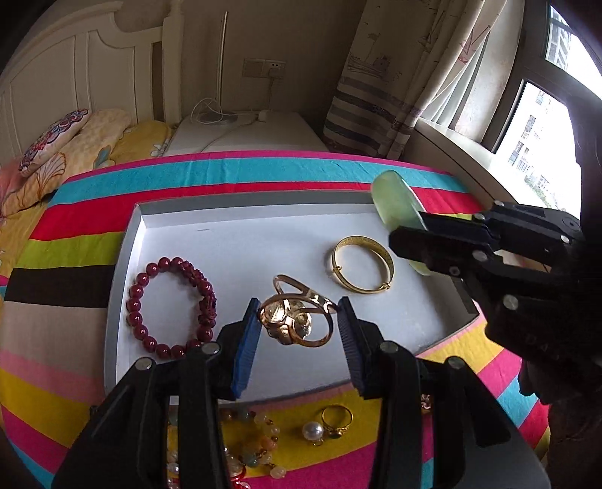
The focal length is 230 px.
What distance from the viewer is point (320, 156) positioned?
346 mm

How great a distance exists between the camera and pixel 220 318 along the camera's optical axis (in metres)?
0.155

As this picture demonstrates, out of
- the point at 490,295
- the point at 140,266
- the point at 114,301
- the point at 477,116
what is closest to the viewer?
the point at 490,295

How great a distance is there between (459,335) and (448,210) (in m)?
0.227

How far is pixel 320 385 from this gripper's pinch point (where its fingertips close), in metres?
0.061

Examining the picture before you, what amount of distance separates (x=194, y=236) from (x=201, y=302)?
7.5 centimetres

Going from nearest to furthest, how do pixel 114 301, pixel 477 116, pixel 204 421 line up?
1. pixel 204 421
2. pixel 114 301
3. pixel 477 116

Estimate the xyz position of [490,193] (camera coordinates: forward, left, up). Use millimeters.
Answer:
(364, -410, 117)

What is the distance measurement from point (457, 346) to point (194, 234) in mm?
273

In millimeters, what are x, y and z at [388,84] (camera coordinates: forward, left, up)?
(585, -292, 541)

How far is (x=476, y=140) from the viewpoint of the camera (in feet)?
2.082

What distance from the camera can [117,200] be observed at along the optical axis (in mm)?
216

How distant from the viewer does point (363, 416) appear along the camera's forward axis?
126 mm

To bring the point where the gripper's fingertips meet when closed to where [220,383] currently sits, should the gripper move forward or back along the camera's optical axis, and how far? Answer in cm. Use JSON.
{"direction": "back", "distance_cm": 6.8}

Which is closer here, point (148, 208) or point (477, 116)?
point (148, 208)

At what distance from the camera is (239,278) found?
18.1 centimetres

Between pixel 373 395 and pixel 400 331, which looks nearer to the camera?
pixel 373 395

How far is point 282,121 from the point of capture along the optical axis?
0.814 m

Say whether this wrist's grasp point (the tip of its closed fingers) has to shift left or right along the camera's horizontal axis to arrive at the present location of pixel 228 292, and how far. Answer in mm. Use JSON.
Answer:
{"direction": "left", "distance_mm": 55}

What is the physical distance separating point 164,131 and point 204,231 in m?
0.757

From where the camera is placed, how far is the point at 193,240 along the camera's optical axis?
7.72 inches

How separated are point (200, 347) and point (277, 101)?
1050 millimetres

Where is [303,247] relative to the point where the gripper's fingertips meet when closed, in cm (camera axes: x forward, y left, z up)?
(8.3, -0.4, 3.5)

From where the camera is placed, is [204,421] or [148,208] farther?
[148,208]

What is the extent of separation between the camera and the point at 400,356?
2.71 inches

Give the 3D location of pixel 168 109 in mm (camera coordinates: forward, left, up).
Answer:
(713, 539, 565)

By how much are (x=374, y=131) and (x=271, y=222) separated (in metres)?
0.676
